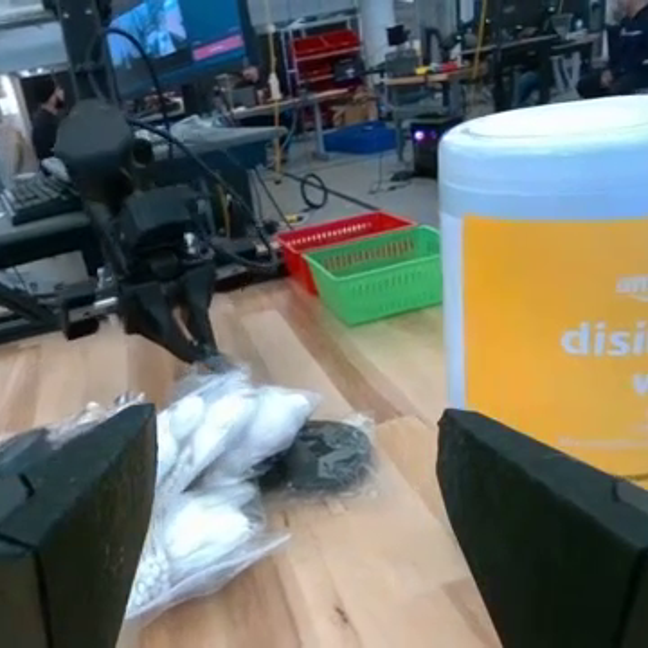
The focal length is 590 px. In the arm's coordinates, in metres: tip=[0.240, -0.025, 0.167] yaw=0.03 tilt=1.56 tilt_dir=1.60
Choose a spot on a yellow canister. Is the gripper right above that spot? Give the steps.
Yellow canister: pixel (602, 297)
Where the gripper would land: below the image
Error right in the image ≈ 0.112 m
Error up in the image ≈ 0.097 m
Image right, in the arm's axes = (cos(yaw), sin(yaw)) = (cos(0.03), sin(0.03)) = (1.000, 0.030)
Image up, in the arm's axes = (-sin(yaw), cos(yaw)) = (-0.030, 1.000)
Move = error right × image right + error up × image up = 0.112 × (1.000, 0.030) + 0.097 × (-0.030, 1.000) = (0.109, 0.100) m
Goal = tip + move = (0.240, -0.025) + (0.109, 0.100) = (0.349, 0.075) m
Distance to move = √(0.109² + 0.100²) = 0.148 m
Lined up (within 0.02 m)? 0.148 ≥ 0.02, so no
